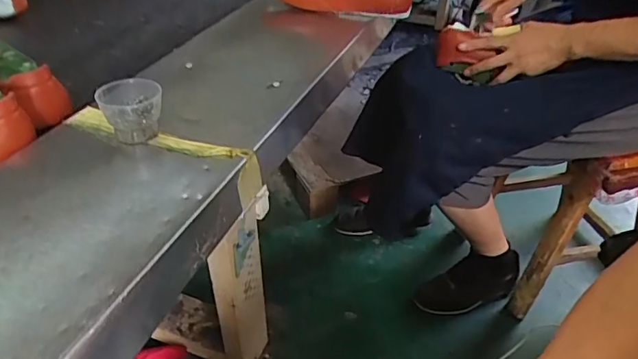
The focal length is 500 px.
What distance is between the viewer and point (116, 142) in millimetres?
528

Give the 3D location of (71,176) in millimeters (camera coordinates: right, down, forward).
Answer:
(-238, -3, 479)

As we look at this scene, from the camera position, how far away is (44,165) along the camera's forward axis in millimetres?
492

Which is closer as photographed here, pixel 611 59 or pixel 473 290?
pixel 611 59

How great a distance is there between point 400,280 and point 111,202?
0.93 m

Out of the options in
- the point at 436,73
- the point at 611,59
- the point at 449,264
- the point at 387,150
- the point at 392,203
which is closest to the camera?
the point at 611,59

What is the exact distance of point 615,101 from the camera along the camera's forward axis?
872mm

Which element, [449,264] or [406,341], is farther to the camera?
[449,264]

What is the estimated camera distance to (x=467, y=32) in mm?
961

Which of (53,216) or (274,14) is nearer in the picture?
(53,216)

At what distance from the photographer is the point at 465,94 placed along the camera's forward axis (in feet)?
3.19

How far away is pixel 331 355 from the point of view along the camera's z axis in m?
1.12

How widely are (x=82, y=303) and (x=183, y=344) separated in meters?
0.74

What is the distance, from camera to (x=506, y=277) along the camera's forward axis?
3.962ft

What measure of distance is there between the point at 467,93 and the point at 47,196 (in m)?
0.77

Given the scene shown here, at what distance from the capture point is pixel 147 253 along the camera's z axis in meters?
0.41

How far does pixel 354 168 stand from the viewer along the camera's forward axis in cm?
147.1

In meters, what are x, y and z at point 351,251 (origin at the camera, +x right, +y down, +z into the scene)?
(0.089, 0.198, 1.363)

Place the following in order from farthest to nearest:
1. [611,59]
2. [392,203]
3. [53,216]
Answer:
[392,203]
[611,59]
[53,216]

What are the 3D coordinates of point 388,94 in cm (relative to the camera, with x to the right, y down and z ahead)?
(14.4, -17.7, 103.5)

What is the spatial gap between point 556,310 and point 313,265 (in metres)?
0.62

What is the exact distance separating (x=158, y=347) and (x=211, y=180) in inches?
27.42

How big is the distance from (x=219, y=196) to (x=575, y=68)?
2.446ft
